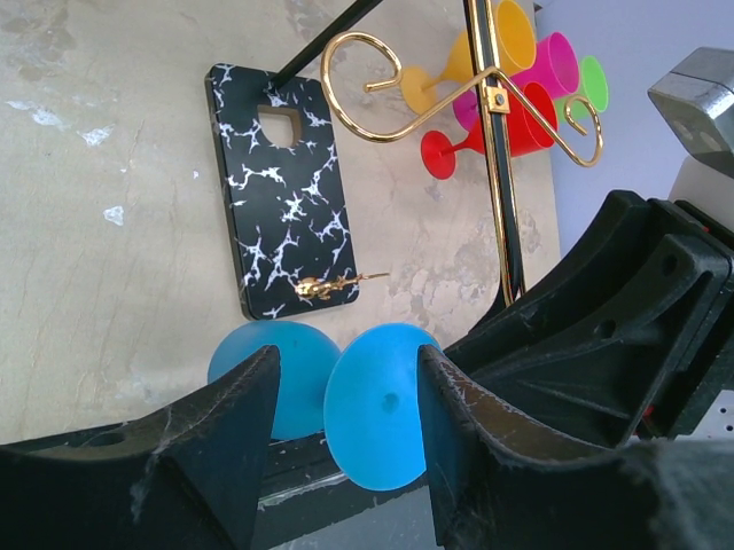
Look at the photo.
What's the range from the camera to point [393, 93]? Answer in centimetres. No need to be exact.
62 centimetres.
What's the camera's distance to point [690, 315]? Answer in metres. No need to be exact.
0.16 metres.
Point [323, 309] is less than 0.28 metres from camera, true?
No.
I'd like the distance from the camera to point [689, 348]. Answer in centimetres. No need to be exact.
17 centimetres.
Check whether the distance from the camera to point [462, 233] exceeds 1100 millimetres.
No.
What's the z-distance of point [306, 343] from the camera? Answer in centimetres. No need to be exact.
29 centimetres.
